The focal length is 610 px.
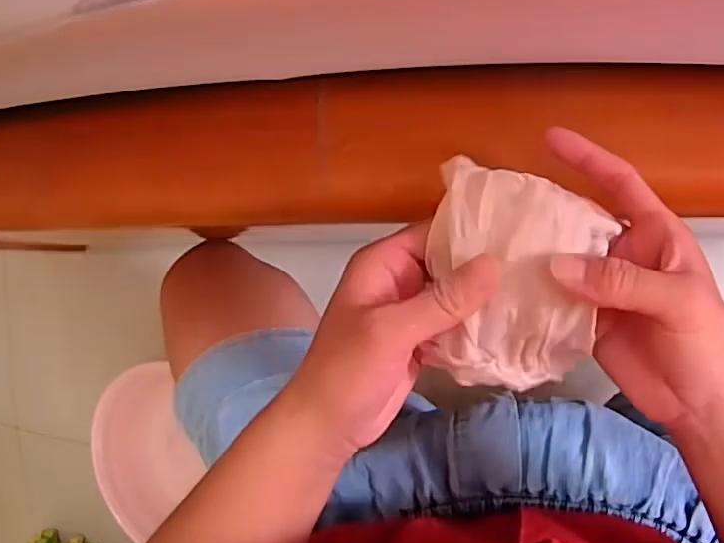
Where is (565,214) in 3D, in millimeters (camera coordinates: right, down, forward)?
(86, -24, 247)

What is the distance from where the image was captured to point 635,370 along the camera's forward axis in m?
0.259

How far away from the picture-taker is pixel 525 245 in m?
0.247

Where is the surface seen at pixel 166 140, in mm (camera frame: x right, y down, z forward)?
(-136, -85, 398)

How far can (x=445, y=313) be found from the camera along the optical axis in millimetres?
249

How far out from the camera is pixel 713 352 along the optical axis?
0.217 m

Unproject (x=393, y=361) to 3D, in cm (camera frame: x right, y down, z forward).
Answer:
(1.2, 3.6, 24.8)

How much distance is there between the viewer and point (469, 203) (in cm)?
25.7

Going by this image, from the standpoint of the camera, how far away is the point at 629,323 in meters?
0.271

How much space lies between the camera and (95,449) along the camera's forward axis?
85.3 centimetres

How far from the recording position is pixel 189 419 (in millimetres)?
535

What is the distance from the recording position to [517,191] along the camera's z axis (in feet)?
0.818
